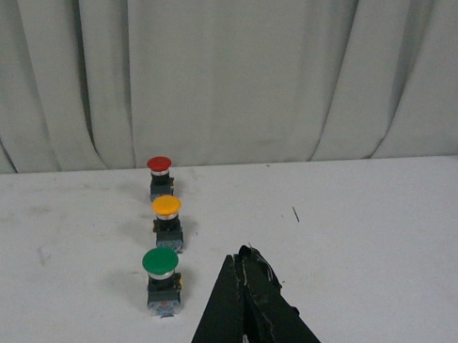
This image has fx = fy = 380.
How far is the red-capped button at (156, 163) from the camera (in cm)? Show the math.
True size ≈ 3.6 cm
Opposite edges: (147, 163), (170, 163)
Apparent size = 170 − 147 = 23 px
Distance = focal length × true size / apparent size = 380 × 3.6 / 23 = 59.5 cm
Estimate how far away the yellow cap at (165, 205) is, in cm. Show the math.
True size ≈ 3.5 cm
Opposite edges: (152, 205), (180, 205)
Apparent size = 180 − 152 = 28 px
Distance = focal length × true size / apparent size = 380 × 3.5 / 28 = 47.5 cm
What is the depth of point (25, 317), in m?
0.428
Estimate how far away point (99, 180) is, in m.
0.679
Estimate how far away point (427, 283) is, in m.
0.454
